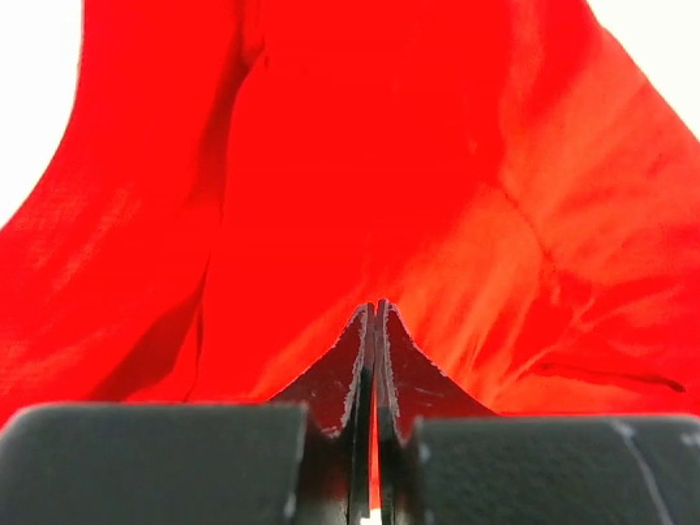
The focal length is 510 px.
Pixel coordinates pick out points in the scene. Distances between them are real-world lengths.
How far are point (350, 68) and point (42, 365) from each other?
0.138 metres

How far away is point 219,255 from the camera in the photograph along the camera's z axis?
177mm

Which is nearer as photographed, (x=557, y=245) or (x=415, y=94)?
(x=415, y=94)

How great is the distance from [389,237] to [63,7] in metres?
0.121

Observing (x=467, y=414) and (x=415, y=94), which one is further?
(x=415, y=94)

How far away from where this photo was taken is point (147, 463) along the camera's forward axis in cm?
3.3

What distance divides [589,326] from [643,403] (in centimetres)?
10.7

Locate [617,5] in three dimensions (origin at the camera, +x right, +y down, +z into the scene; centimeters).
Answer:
(11.2, -10.7, 20.3)

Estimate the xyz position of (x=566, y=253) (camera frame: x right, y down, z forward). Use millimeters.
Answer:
(109, -5, 251)

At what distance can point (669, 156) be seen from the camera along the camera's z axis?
250mm

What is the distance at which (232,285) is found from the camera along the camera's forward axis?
18.2cm

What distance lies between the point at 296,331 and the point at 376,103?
0.307 feet

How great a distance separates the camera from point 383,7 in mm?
152

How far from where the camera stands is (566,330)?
27.1 centimetres

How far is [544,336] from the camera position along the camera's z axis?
0.264 meters

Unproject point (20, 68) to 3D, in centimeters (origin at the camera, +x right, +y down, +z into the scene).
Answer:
(-9.0, -5.3, 14.4)

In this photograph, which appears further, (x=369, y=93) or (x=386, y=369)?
(x=369, y=93)

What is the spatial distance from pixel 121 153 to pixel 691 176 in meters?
0.276

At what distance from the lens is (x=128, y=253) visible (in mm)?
166

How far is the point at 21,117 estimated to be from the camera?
149mm

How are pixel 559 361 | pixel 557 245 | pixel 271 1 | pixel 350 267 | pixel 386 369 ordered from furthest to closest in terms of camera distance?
pixel 559 361
pixel 557 245
pixel 350 267
pixel 271 1
pixel 386 369

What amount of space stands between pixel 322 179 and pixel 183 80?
0.168 ft

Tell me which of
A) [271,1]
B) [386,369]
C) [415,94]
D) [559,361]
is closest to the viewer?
[386,369]
